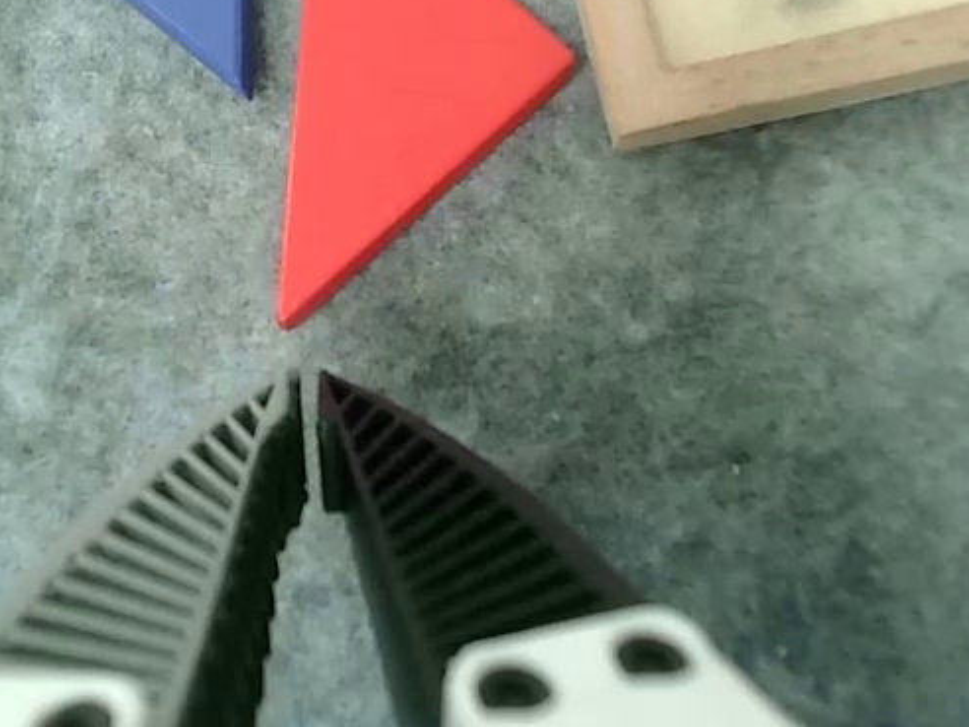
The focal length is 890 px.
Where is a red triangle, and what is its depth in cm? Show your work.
Pixel: (424, 62)
Endpoints: (298, 80), (544, 100)
Apparent size = √((544 - 298)² + (100 - 80)²) = 247 px
Physical size ≈ 4.3 cm
Depth = focal length · physical size / apparent size = 890 · 4.3 / 247 = 15.5 cm
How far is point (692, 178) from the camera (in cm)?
15.2
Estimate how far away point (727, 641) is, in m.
0.134
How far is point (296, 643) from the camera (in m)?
0.144
